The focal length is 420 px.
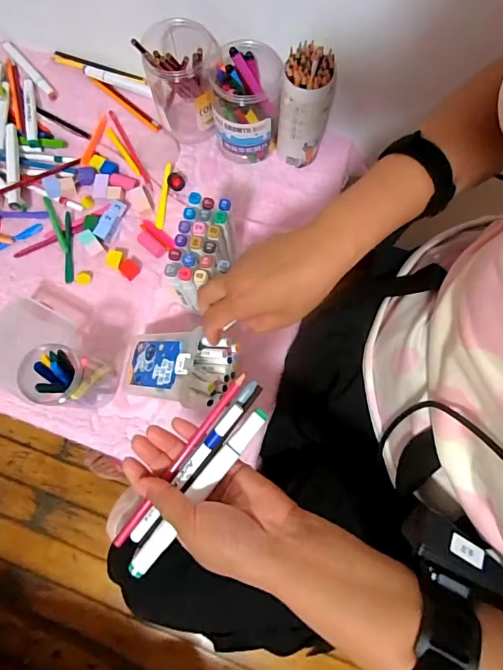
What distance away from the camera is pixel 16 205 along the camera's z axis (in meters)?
0.60

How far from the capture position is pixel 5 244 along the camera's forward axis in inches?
24.15

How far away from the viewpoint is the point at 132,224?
2.049ft

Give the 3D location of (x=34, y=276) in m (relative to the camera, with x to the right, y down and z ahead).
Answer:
(-0.318, -0.091, 0.607)

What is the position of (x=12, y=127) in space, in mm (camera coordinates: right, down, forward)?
(-389, -339, 638)

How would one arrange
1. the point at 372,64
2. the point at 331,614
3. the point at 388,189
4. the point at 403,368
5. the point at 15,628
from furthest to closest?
the point at 15,628, the point at 372,64, the point at 403,368, the point at 388,189, the point at 331,614

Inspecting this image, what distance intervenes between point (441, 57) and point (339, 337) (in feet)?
1.31

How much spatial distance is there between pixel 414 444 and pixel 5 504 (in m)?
1.05

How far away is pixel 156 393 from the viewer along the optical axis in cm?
48.9

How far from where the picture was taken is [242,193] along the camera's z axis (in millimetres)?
630

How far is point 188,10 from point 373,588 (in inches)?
26.13

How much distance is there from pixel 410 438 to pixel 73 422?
417mm

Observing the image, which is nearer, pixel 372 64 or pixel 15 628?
pixel 372 64

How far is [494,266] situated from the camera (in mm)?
263

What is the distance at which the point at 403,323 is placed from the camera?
397 mm

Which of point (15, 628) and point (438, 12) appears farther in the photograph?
point (15, 628)

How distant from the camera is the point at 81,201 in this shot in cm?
63.1

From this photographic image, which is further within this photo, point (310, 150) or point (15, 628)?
point (15, 628)

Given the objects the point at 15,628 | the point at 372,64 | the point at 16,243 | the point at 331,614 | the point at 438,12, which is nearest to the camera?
the point at 331,614

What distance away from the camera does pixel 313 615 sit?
0.30 m

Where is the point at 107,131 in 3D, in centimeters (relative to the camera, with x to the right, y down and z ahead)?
(-23.8, -34.0, 65.2)

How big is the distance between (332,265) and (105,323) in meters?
0.38
